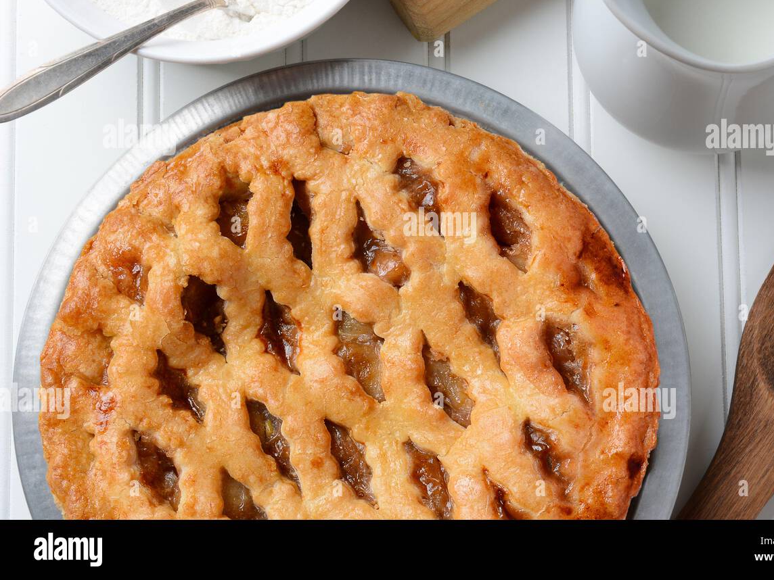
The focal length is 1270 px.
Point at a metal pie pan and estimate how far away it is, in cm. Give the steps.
Pixel: (440, 97)
Edge pixels: (70, 218), (656, 249)
Apparent size = √((656 − 70)² + (249 − 218)²) = 587 px
True size ≈ 23.3 cm
Distance from the camera = focal length × true size ÷ apparent size = 1270 × 23.3 ÷ 587 = 50.4 cm
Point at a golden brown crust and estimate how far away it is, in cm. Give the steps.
Pixel: (405, 322)
Edge pixels: (53, 330), (651, 330)
Apparent size = 651 − 53 = 598 px
True size ≈ 21.6 cm
Distance from the camera = focal length × true size ÷ apparent size = 1270 × 21.6 ÷ 598 = 45.9 cm
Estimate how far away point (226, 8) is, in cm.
49.8
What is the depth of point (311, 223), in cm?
46.7
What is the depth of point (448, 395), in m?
0.466
